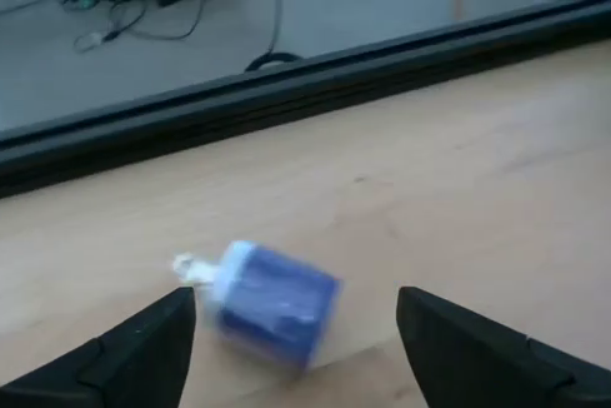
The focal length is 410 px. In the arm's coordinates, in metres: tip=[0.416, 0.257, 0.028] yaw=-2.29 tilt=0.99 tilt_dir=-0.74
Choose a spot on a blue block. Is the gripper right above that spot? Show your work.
Blue block: at (274, 304)
Where the gripper would land: (293, 301)
Gap right in the picture: about -0.005 m
Gap up in the picture: about -0.002 m
Picture right, in the arm's axes = (cos(yaw), sin(yaw)) = (cos(-2.29), sin(-2.29)) = (-0.659, -0.752)
Picture up, in the arm's axes = (-sin(yaw), cos(yaw)) = (0.752, -0.659)
Move = gap right * picture right + gap up * picture up = -0.005 * (-0.659, -0.752) + (-0.002) * (0.752, -0.659) = (0.002, 0.005) m
Target = tip + move = (0.416, 0.257) + (0.002, 0.005) = (0.418, 0.262) m
Length of the move = sqrt(0.002^2 + 0.005^2) = 0.005 m
Lined up (within 0.02 m)? 0.005 < 0.02, so yes
